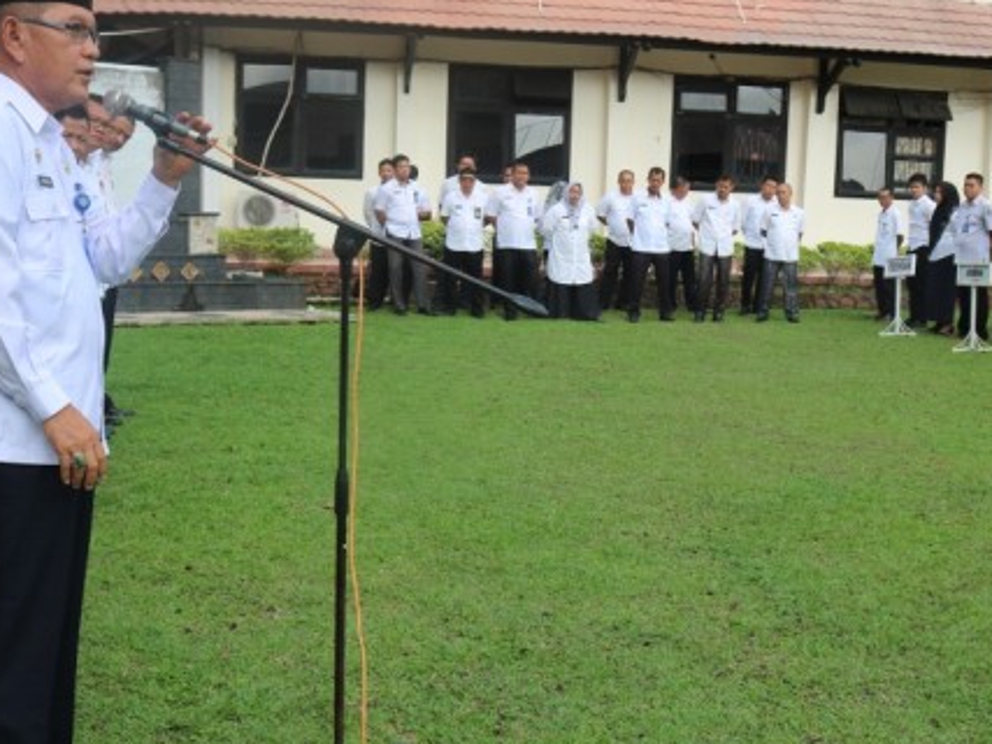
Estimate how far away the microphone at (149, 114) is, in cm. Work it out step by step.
Edge pixels: (102, 101), (209, 139)
Actual span across the view ~ 24.5 cm
Span in the image = sqrt((209 - 102)**2 + (139 - 101)**2) = 114 px
Focal length ~ 1420 px
Distance from the camera = focal length * actual span / span in the image = 1420 * 24.5 / 114 = 305.2 cm
